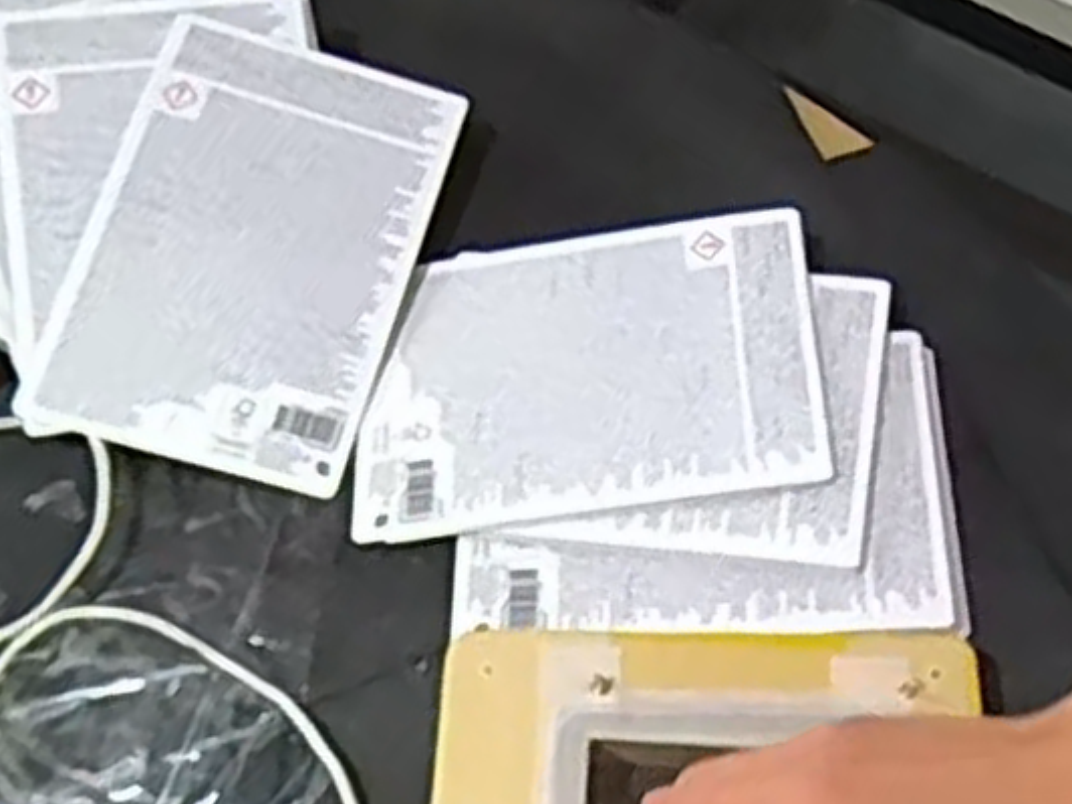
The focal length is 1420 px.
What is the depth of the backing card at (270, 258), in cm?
53.2
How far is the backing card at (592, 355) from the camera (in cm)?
51.9
